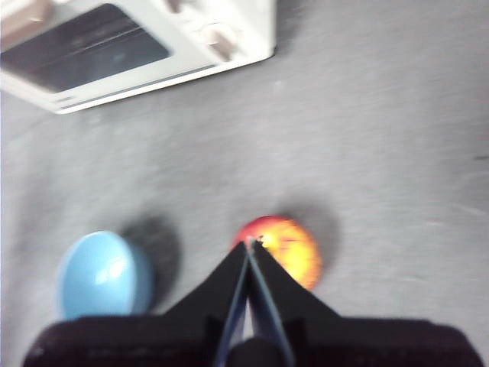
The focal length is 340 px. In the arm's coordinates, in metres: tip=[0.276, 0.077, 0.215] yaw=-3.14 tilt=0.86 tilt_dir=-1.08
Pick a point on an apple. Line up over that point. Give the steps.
Apple: pixel (284, 248)
Spot straight below the gripper: (358, 286)
Error right in the picture ≈ -0.042 m
Error up in the picture ≈ 0.026 m
Picture right, in the arm's axes = (cos(yaw), sin(yaw)) = (cos(-3.14), sin(-3.14)) = (-1.000, -0.002)
Picture up, in the arm's axes = (-sin(yaw), cos(yaw)) = (0.002, -1.000)
Move = error right × picture right + error up × picture up = -0.042 × (-1.000, -0.002) + 0.026 × (0.002, -1.000) = (0.042, -0.026) m
Target = tip + move = (0.276, 0.077) + (0.042, -0.026) = (0.318, 0.051) m
Length of the move = √(0.042² + (-0.026)²) = 0.049 m
Already lined up (within 0.02 m)? 0.049 ≥ 0.02, so no
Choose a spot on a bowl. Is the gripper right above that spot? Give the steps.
Bowl: pixel (103, 276)
Spot straight below the gripper: (358, 286)
Error right in the picture ≈ -0.307 m
Error up in the picture ≈ 0.018 m
Picture right, in the arm's axes = (cos(yaw), sin(yaw)) = (cos(-3.14), sin(-3.14)) = (-1.000, -0.002)
Picture up, in the arm's axes = (-sin(yaw), cos(yaw)) = (0.002, -1.000)
Move = error right × picture right + error up × picture up = -0.307 × (-1.000, -0.002) + 0.018 × (0.002, -1.000) = (0.307, -0.017) m
Target = tip + move = (0.276, 0.077) + (0.307, -0.017) = (0.583, 0.060) m
Length of the move = √(0.307² + (-0.017)²) = 0.307 m
Lined up (within 0.02 m)? 0.307 ≥ 0.02, so no
